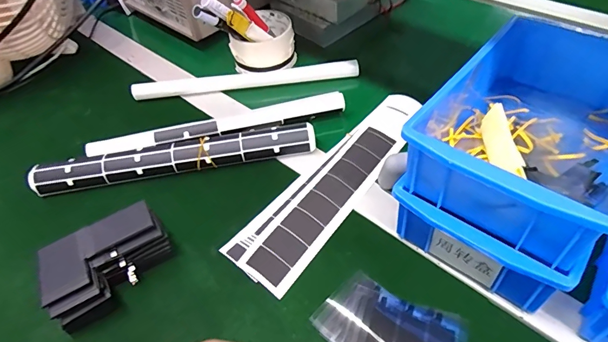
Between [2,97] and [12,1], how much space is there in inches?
5.23

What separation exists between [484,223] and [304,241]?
15.2 centimetres

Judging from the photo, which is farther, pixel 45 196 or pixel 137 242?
pixel 45 196

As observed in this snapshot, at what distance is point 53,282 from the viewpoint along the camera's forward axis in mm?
315

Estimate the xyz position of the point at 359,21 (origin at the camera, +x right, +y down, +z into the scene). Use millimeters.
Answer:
(85, -225, 613)

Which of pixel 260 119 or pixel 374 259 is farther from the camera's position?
pixel 260 119

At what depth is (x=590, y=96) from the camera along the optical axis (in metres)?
0.361

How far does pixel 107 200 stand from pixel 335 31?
1.259 feet

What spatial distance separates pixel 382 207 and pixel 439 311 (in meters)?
0.111

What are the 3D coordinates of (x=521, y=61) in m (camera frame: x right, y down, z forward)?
(0.207, -0.104, 0.385)

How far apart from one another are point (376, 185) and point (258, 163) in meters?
0.129

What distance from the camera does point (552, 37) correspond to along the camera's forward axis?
36.4 cm

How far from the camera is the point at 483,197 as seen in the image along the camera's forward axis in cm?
27.0

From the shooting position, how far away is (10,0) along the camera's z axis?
49.1cm

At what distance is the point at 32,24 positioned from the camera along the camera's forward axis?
0.530 m

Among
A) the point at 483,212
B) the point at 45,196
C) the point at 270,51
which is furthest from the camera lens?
the point at 270,51

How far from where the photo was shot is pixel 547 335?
30.0 cm

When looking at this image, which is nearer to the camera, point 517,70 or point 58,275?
point 58,275

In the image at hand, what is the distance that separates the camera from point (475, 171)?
248 mm

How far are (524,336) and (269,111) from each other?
1.072 ft

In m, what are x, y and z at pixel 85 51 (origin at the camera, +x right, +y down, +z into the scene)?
(-0.337, -0.184, 0.626)

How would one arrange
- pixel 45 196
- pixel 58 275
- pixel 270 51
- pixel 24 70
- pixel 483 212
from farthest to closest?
pixel 24 70, pixel 270 51, pixel 45 196, pixel 58 275, pixel 483 212

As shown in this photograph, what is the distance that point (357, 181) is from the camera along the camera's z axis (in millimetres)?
406
